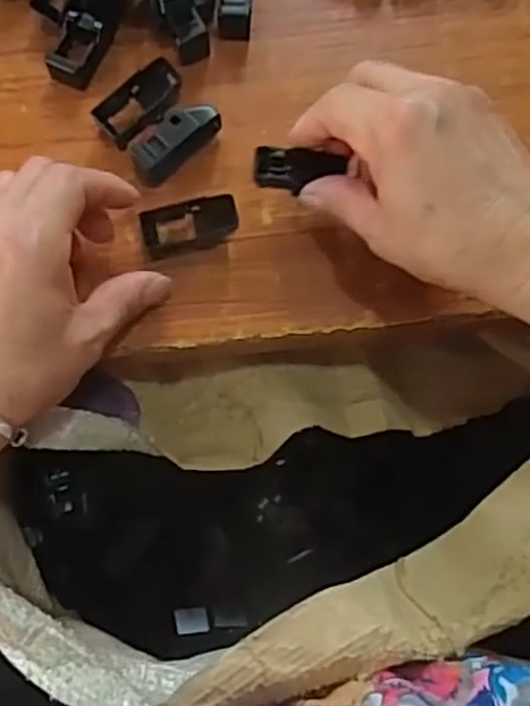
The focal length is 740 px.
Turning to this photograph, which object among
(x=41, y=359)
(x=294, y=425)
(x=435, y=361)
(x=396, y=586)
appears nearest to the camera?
(x=41, y=359)

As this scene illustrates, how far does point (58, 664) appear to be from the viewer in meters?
0.333

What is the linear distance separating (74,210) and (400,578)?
0.805ft

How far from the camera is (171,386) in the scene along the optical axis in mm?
470

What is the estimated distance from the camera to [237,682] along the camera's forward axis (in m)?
0.327

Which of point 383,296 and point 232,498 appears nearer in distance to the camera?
point 383,296

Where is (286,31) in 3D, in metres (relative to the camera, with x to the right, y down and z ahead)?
(0.012, -0.183, 0.430)

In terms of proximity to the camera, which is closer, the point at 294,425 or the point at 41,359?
the point at 41,359

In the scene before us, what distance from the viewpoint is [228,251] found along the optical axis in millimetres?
403

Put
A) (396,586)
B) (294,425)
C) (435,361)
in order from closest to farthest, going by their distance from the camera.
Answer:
(396,586)
(294,425)
(435,361)

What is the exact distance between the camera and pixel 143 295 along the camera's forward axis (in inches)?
14.71

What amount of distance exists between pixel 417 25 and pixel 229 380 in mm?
230

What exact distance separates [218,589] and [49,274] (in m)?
0.227

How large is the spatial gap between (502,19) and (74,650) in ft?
1.325

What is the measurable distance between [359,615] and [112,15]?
0.351m

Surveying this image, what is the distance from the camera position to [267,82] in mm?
423

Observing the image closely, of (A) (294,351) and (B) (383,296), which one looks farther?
(A) (294,351)

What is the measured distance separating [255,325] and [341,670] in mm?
175

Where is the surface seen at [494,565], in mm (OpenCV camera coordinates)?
(118, 110, 387)

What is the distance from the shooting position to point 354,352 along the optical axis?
18.33 inches

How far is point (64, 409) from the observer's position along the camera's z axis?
1.333ft

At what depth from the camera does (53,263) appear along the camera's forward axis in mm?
328

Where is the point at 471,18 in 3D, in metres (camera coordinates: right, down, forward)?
(0.115, -0.187, 0.429)
